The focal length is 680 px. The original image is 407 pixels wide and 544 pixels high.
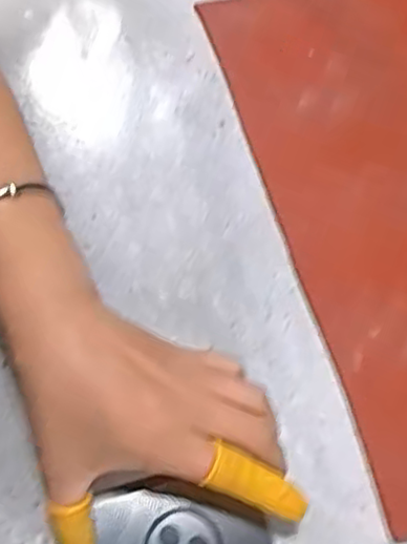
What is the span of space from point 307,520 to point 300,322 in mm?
104

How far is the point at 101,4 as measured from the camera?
51.7 centimetres

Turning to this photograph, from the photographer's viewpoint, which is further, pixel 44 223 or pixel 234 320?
pixel 234 320

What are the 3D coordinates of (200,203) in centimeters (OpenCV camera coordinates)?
(-0.2, -4.5, 43.6)

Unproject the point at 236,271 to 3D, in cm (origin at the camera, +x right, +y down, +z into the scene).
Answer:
(2.0, -0.1, 41.7)

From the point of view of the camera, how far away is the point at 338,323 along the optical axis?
0.403m

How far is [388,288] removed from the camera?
16.13 inches

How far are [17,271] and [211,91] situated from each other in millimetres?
221

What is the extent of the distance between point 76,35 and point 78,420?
31.0 cm

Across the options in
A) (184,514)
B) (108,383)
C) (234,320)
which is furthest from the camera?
(234,320)

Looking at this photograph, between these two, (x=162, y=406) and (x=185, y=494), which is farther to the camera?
(x=185, y=494)

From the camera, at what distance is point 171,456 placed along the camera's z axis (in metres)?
0.318

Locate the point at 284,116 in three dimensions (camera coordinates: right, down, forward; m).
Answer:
(0.058, -0.112, 0.473)

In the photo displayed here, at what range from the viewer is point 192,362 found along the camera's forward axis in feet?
1.134

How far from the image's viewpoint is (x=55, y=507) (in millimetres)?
327

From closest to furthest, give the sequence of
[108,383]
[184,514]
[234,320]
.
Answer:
[108,383] → [184,514] → [234,320]

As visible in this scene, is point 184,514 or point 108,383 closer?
point 108,383

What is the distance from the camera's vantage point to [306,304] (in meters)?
0.412

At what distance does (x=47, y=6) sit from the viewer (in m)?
0.510

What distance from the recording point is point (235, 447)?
0.329 metres

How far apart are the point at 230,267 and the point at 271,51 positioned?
0.608 feet

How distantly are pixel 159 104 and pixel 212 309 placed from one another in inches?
6.30

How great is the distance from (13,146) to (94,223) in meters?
0.083
